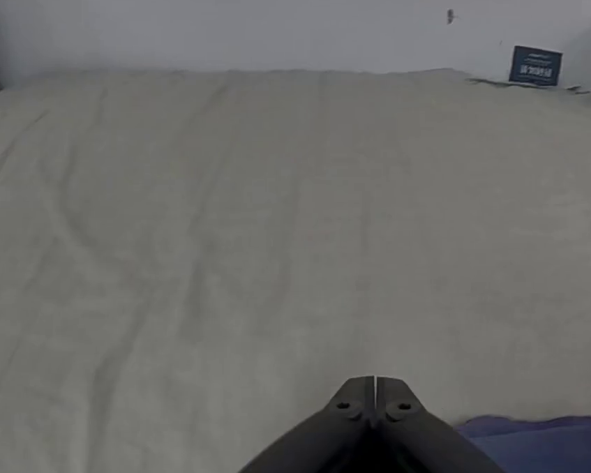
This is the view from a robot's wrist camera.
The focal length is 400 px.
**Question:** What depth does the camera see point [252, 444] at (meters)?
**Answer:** 0.237 m.

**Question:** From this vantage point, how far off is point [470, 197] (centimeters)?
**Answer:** 45.7 cm.

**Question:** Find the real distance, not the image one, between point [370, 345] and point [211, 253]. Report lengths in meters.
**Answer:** 0.179 m.

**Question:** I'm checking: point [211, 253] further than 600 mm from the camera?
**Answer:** Nope.

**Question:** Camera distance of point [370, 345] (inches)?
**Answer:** 11.7 in.

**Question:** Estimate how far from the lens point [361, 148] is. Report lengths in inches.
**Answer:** 22.4 in.

